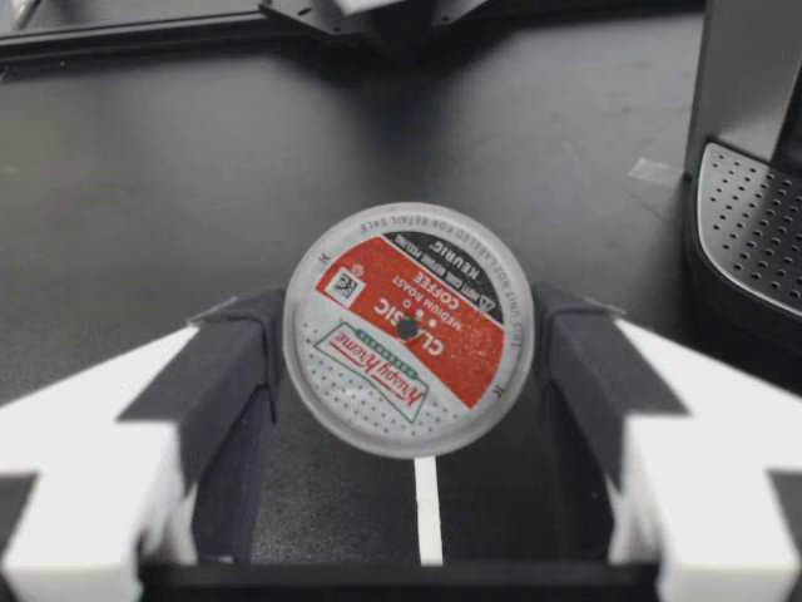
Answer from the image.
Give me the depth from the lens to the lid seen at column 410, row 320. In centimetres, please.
The lid seen at column 410, row 320 sits about 12.0 cm away.
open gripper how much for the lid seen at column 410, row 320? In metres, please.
I'd put it at 0.038 m.
